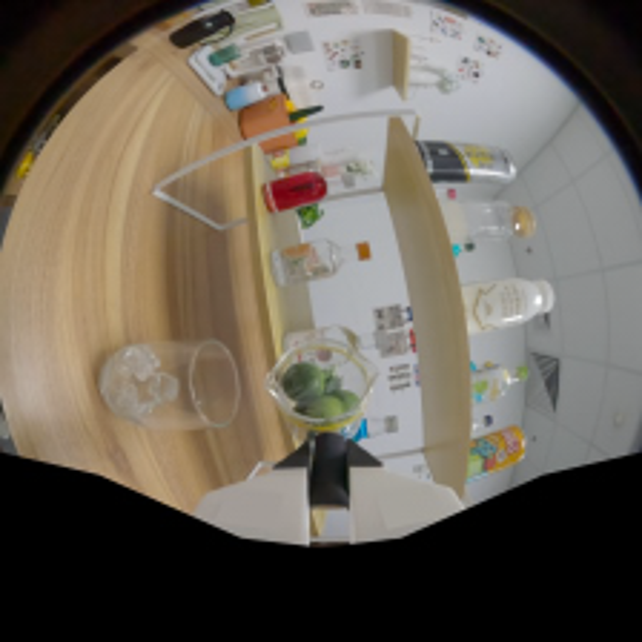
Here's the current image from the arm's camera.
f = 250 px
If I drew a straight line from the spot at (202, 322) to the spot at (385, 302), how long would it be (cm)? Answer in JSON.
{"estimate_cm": 179.6}
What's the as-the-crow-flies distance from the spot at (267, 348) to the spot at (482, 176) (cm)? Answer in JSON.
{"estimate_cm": 30.6}
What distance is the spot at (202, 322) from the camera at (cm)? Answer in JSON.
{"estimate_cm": 35.9}
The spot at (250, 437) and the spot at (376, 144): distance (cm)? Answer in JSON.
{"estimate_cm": 153.1}
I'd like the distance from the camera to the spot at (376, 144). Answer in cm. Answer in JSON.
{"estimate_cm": 116.4}
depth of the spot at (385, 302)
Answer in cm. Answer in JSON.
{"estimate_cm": 200.0}
